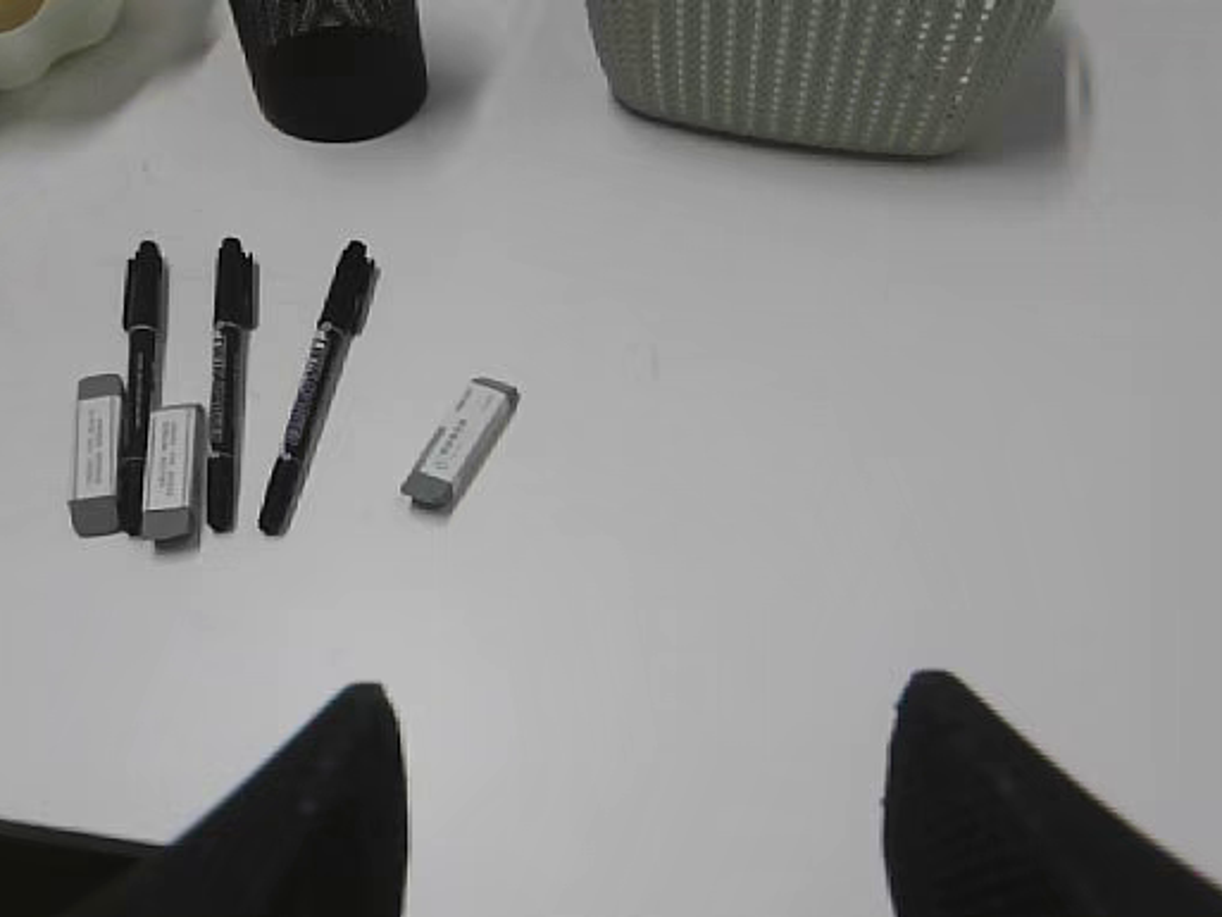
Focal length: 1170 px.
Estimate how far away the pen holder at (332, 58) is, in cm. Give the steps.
Actual size ≈ 7.3 cm
Opposite edges: (248, 71), (425, 71)
Size in pixels = 425 − 248 = 177 px
Depth = focal length × actual size ÷ size in pixels = 1170 × 7.3 ÷ 177 = 48.3 cm
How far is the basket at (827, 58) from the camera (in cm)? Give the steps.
Actual size ≈ 17.1 cm
Opposite edges: (606, 79), (1011, 79)
Size in pixels = 1011 − 606 = 405 px
Depth = focal length × actual size ÷ size in pixels = 1170 × 17.1 ÷ 405 = 49.4 cm
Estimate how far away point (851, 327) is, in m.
0.454
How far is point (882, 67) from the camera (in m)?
0.470
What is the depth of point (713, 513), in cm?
40.2
